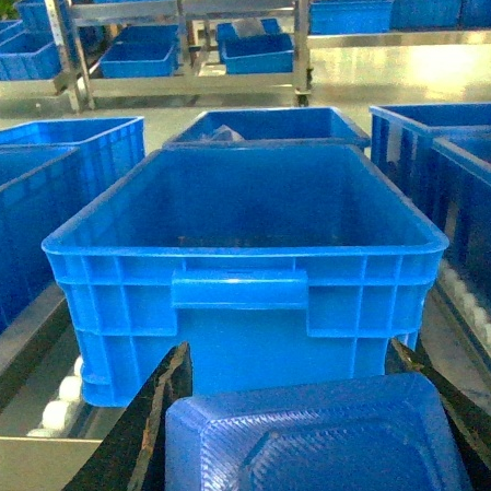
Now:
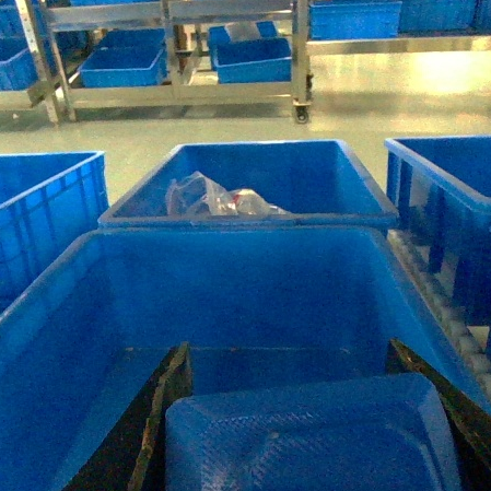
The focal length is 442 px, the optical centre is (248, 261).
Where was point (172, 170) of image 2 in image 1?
[200, 127]
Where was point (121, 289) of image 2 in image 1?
[178, 191]
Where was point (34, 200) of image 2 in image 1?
[103, 142]
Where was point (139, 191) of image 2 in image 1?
[183, 134]
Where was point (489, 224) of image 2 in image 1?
[431, 143]
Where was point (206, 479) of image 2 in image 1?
moved
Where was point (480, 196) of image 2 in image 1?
[426, 126]
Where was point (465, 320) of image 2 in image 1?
hidden
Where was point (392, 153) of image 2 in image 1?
[374, 115]
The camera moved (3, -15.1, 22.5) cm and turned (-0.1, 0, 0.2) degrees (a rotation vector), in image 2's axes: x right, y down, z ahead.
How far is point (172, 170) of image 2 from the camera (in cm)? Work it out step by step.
In image 1: (200, 127)
Lens distortion: small
Corrected for the turn = (200, 127) rotated by (0.1, 0, -0.2) degrees = (200, 126)
Shift in y = 126 - 170 = -44 px
Pixels from centre = 126 - 261 = -135 px
Depth = (focal length * move down - pixels from centre * move ahead) / shift = (442 * (-15.1) - (-135) * 22.5) / (-44) = (-6674.2 - (-3037.5)) / (-44) = -3636.7 / (-44) = 82.7 cm
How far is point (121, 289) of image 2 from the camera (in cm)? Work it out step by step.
In image 1: (178, 191)
Lens distortion: small
Corrected for the turn = (178, 191) rotated by (0.1, 0, -0.2) degrees = (178, 190)
Shift in y = 190 - 289 = -99 px
Pixels from centre = 190 - 261 = -71 px
Depth = (focal length * move down - pixels from centre * move ahead) / shift = (442 * (-15.1) - (-71) * 22.5) / (-99) = (-6674.2 - (-1597.5)) / (-99) = -5076.7 / (-99) = 51.3 cm
